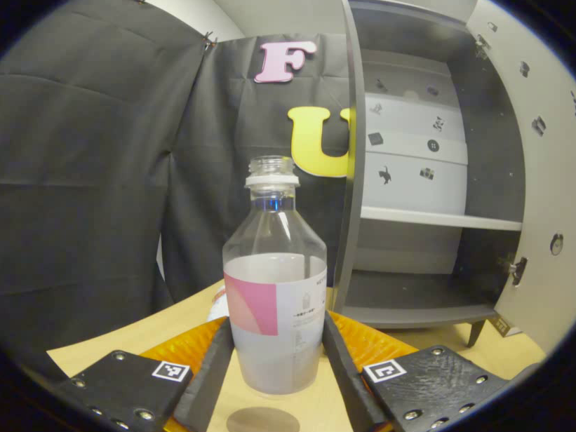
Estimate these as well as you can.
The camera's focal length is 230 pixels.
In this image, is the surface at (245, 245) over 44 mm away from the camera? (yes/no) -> Yes
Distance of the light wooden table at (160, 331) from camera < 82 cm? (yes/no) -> Yes
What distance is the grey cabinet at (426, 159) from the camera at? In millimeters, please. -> Roughly 563 mm
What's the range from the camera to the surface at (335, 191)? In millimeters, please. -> Roughly 787 mm
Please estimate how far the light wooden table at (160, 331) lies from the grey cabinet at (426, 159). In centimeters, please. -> Roughly 87.1 cm
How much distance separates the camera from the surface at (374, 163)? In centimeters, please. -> Roughly 60.9 cm
